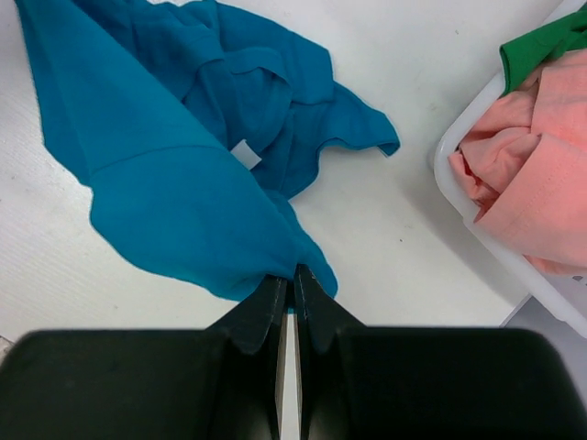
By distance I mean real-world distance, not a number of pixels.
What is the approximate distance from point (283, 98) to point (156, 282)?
0.736ft

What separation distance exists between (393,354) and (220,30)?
344 mm

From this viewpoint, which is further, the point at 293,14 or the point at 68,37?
the point at 293,14

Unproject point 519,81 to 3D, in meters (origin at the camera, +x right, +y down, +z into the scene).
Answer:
(0.171, -0.103, 0.267)

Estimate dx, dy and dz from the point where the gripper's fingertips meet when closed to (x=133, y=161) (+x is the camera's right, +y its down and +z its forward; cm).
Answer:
(-6.7, -4.5, 0.3)

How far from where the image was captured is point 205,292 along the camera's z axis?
0.382 m

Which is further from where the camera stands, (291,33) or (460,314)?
(460,314)

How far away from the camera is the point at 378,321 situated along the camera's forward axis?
0.412 m

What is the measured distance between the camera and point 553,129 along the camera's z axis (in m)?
0.244

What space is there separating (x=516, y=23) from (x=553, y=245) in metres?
0.254

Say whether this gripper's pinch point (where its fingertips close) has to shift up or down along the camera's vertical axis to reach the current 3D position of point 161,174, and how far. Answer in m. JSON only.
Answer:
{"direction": "up", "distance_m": 0.039}

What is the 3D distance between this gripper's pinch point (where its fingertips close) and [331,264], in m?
0.247

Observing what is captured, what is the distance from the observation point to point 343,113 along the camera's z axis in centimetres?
34.7

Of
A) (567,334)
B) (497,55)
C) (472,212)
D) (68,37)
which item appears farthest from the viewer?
(567,334)

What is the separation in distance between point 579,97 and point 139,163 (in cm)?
28.6

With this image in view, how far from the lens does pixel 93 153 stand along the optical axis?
0.156m

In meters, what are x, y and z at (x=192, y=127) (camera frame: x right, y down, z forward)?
(-0.042, -0.039, 0.156)

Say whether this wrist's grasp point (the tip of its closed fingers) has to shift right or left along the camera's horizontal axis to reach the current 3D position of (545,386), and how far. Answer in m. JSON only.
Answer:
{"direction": "right", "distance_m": 0.022}

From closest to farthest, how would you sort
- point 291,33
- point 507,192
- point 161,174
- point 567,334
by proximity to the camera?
1. point 161,174
2. point 507,192
3. point 291,33
4. point 567,334

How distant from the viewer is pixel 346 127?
1.136 feet

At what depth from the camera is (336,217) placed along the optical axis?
381mm

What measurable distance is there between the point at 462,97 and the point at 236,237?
33.1 centimetres

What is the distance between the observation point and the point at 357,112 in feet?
1.142

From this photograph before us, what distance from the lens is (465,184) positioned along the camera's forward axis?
267 millimetres

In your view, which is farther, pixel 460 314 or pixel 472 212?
pixel 460 314

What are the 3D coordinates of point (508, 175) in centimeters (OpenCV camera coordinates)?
(15.1, -3.0, 24.7)

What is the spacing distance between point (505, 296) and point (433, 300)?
3.63 inches
